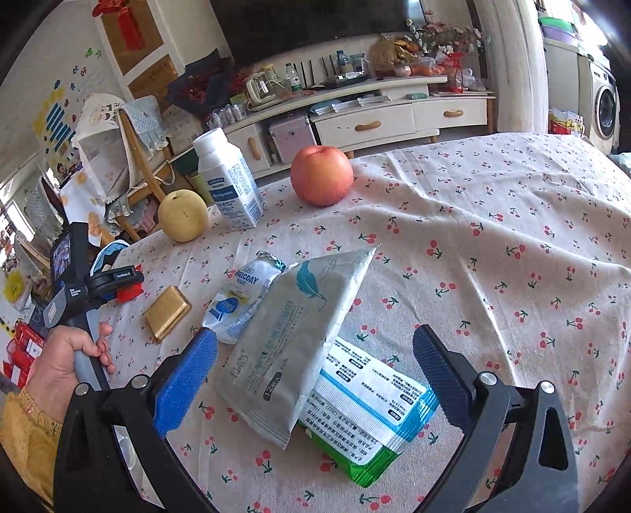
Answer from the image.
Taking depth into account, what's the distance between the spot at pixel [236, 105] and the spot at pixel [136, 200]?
about 80.9 centimeters

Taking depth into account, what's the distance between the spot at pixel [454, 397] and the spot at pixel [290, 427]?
about 8.1 centimeters

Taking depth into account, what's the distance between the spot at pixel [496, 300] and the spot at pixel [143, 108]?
about 164.1 centimeters

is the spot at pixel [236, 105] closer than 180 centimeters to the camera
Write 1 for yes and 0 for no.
1

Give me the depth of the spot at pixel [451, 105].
about 103.2 centimeters

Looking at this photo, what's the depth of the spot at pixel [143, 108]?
about 91.2 centimeters

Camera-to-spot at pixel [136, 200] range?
about 113.3 centimeters

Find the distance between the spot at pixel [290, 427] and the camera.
about 10.2 centimeters

